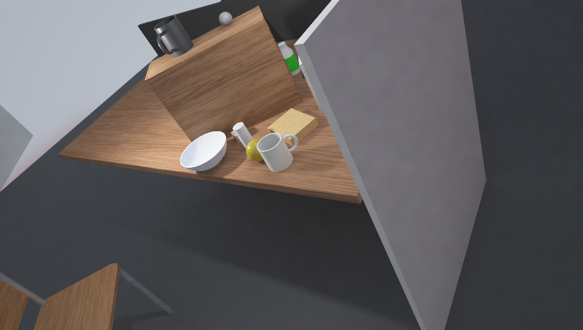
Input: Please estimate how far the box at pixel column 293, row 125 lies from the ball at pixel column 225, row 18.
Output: approx 39.8 cm
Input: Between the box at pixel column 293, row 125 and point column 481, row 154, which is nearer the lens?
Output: That would be the box at pixel column 293, row 125.
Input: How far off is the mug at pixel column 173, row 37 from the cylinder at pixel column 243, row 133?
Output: Roughly 36.2 cm in a straight line.
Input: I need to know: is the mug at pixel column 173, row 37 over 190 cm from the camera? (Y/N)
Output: N.
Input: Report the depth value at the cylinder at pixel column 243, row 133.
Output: Approximately 119.3 cm.
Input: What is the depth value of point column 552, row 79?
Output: The depth is 213.6 cm.
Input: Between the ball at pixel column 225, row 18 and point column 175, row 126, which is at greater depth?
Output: Point column 175, row 126 is further away.
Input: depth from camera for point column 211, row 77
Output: The depth is 120.1 cm.
